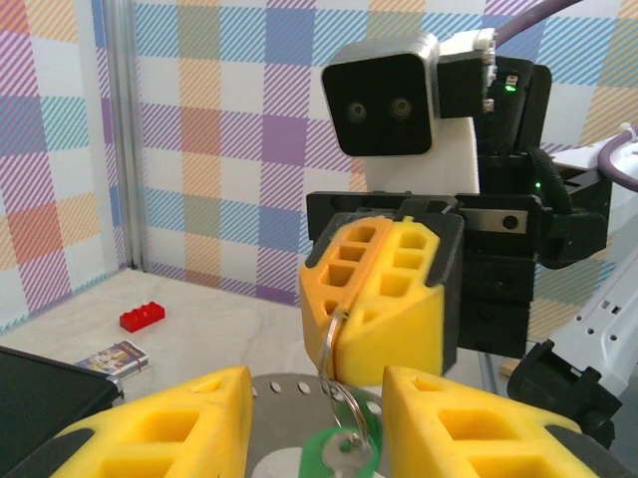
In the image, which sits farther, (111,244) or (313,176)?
(111,244)

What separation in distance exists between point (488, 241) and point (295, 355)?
484 mm

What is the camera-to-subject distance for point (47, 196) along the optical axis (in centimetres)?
67.2

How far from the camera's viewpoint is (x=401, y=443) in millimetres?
78

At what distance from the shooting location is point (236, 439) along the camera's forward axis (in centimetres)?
8.0

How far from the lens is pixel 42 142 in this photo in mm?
648

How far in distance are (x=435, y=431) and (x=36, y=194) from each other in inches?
30.41

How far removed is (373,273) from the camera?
0.129 m

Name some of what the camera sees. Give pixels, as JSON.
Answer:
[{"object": "keyring", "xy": [330, 345]}]

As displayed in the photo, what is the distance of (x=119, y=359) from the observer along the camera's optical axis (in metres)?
0.529

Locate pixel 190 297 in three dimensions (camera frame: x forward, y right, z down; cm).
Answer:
(74.3, -23.3, 10.8)

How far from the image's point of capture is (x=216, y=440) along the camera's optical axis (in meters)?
0.066

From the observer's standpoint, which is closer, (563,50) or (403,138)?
(403,138)

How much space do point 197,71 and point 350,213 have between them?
0.692 m

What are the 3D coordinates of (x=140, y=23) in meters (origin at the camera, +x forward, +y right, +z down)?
(0.739, -0.330, -0.414)

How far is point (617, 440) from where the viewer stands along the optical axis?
49.3cm

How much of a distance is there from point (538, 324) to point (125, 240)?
85.8 cm

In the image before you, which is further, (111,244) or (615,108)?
(111,244)
